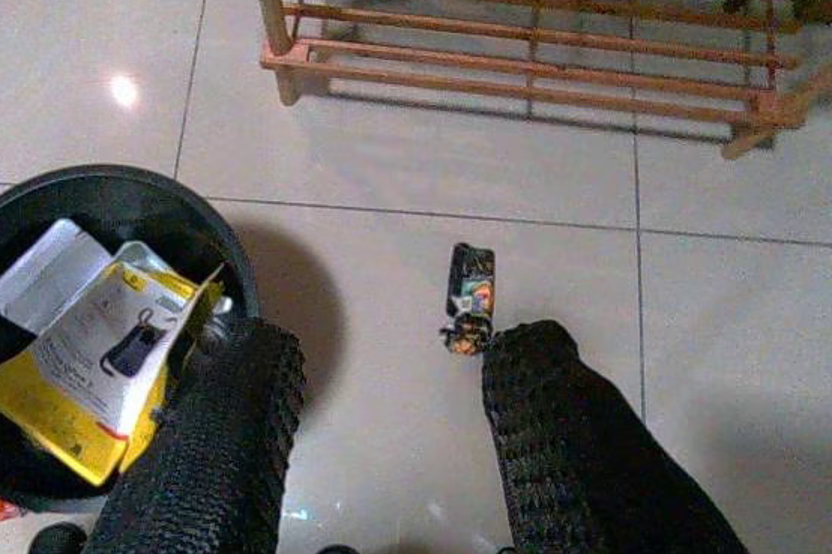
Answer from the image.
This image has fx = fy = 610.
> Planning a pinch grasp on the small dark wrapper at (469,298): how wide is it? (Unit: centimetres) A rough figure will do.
5 centimetres
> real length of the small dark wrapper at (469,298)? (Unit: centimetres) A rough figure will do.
12 centimetres
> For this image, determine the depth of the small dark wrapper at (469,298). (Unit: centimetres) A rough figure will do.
66 centimetres
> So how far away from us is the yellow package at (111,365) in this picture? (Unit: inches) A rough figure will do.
19 inches
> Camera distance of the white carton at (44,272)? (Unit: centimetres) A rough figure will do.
52 centimetres
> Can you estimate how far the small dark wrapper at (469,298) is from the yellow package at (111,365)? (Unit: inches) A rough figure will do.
15 inches
